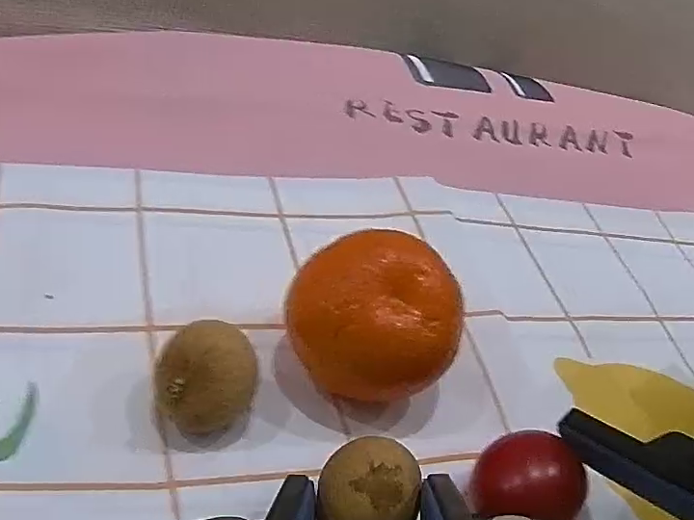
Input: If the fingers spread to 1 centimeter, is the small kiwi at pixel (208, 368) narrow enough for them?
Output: no
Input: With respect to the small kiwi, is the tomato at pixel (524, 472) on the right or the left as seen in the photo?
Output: right
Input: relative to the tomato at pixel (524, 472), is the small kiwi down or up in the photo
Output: up
